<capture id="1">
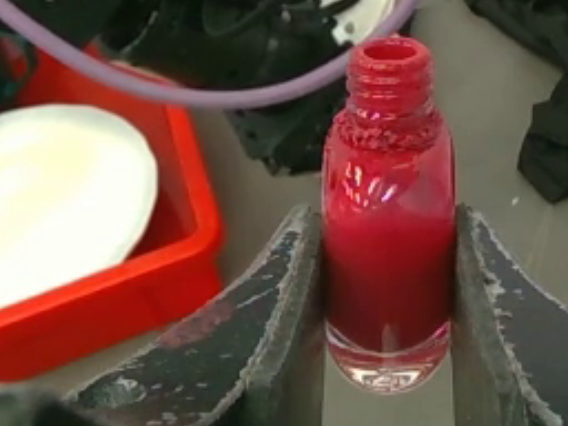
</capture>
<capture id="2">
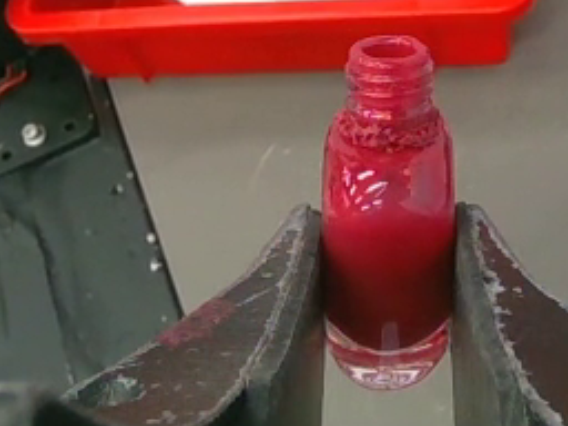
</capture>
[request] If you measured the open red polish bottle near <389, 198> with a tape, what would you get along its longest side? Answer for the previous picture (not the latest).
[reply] 56 millimetres
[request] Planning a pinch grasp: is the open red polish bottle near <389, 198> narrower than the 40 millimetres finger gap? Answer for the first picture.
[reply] yes
